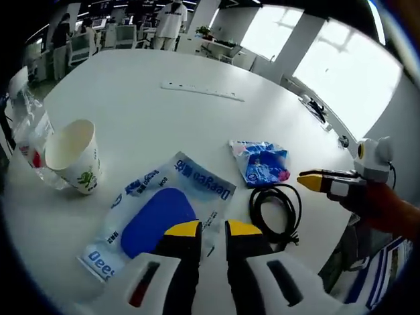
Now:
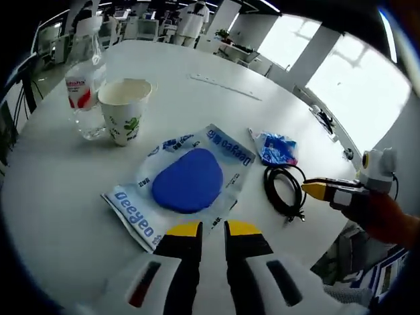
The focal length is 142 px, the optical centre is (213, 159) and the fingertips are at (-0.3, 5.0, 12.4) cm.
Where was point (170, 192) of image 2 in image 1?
[140, 243]
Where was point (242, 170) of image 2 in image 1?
[220, 206]
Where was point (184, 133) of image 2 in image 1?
[150, 168]
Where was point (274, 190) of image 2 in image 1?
[261, 219]
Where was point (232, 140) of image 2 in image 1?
[205, 171]
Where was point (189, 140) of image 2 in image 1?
[154, 179]
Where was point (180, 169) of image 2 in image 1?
[148, 216]
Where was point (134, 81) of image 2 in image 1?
[80, 124]
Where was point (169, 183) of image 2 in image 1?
[138, 234]
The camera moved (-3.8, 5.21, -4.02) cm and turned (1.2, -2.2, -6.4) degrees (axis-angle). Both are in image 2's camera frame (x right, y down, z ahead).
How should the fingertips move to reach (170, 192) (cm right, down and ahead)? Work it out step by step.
In image 1: (140, 243)
Lens distortion: too large to triangulate
Depth by eye ≈ 16.4 cm
Right of the camera ≈ -5.3 cm
Down from the camera ≈ 4.0 cm
Offset = (right, down, depth) - fingertips = (-5.3, 4.0, 16.4) - (-0.3, 5.0, 12.4) = (-5.0, -1.0, 4.0) cm
Between the fingers? no
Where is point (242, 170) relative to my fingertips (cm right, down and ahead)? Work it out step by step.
In image 1: (220, 206)
Lens distortion: small
Corrected for the turn = (220, 206) rotated by (-1.2, 2.2, 6.4) degrees = (220, 210)
Disparity in y = 210 - 170 = 40 px
Pixels from centre = 210 - 159 = 51 px
Depth = (focal length · move down - pixels from centre · move ahead) / disparity = (142 · 5.21 - 51 · (-4.02)) / 40 = (739.82 - (-205.02)) / 40 = 944.84 / 40 = 23.6 cm
Right of the camera = (x - centre x) · depth / focal length = (242 - 213) · 23.6 / 142 = 4.8 cm
Down from the camera = (y - centre y) · depth / focal length = (170 - 159) · 23.6 / 142 = 1.8 cm
Offset = (right, down, depth) - fingertips = (4.8, 1.8, 23.6) - (-0.3, 5.0, 12.4) = (5.1, -3.2, 11.2) cm
Between the fingers? no
